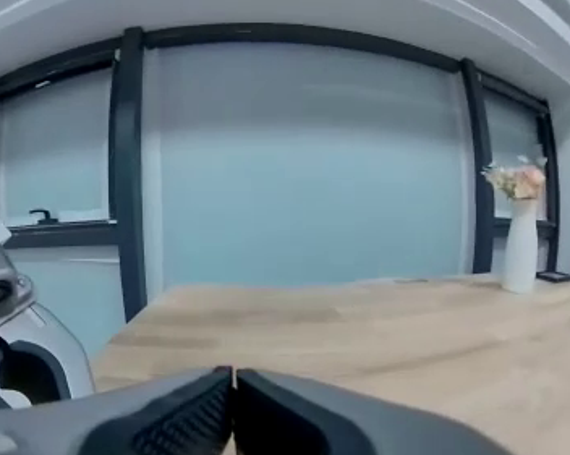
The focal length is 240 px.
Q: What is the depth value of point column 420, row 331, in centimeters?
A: Depth: 37 centimeters.
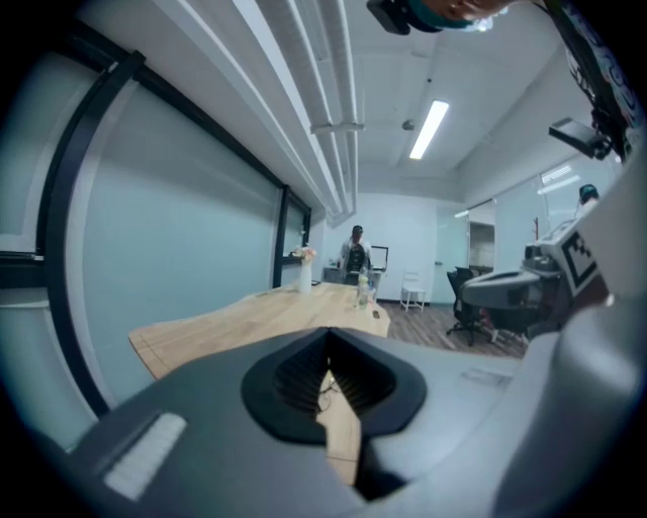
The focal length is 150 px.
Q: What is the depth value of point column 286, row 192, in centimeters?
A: Depth: 168 centimeters.
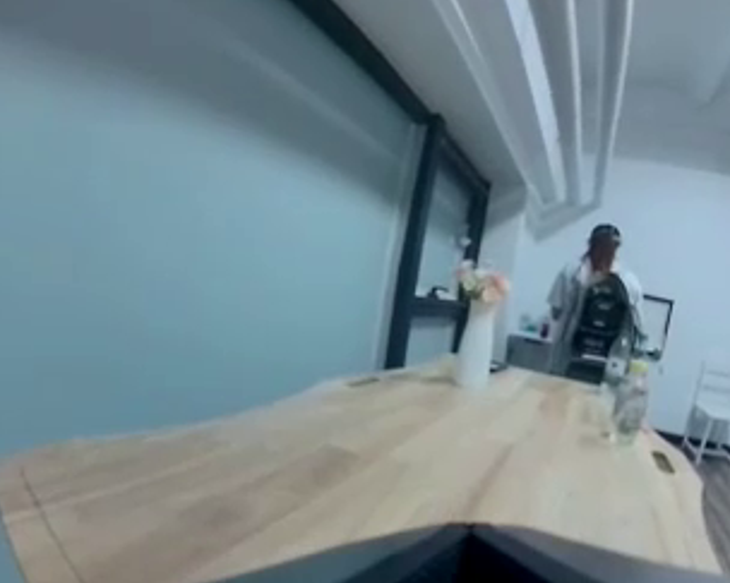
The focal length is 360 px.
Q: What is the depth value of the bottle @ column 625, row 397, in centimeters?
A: Depth: 58 centimeters.
